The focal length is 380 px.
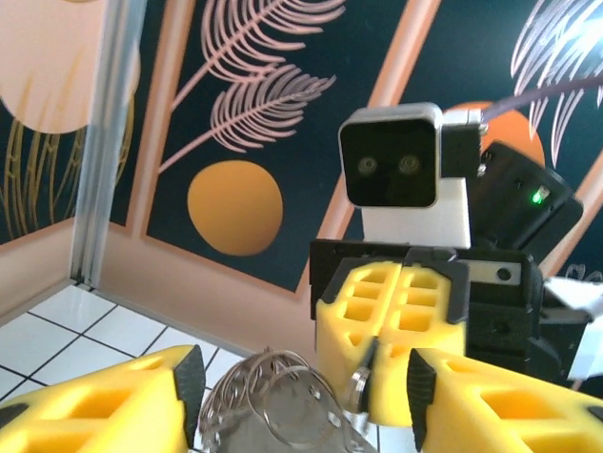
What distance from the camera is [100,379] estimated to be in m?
0.072

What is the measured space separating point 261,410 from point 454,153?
127 mm

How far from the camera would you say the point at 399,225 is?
184 mm

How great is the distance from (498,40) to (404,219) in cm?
49.2

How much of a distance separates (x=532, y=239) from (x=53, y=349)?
62.4 cm

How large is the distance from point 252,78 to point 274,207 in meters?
0.215

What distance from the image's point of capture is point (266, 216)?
0.673 m

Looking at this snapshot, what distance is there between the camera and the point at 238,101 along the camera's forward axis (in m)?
0.617

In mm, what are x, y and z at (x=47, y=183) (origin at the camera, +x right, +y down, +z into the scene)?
(-401, -68, 587)

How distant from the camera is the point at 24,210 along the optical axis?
0.561 m

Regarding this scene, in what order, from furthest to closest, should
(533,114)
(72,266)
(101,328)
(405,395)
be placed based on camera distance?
1. (72,266)
2. (101,328)
3. (533,114)
4. (405,395)

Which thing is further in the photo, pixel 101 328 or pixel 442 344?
pixel 101 328

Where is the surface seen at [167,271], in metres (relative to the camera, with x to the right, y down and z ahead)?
(-0.265, 0.088, 0.739)

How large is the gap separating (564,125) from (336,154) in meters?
0.338

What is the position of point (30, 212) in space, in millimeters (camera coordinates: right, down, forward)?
(-419, -22, 576)

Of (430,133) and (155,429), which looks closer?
(155,429)

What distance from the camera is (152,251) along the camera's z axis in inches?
28.72

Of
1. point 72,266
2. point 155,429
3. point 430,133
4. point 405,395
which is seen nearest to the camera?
point 155,429

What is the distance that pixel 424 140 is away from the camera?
15.8cm

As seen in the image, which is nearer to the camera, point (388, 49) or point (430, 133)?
point (430, 133)

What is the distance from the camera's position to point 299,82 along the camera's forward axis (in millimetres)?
593

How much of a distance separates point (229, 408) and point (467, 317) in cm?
8.4

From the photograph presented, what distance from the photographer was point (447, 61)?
551mm
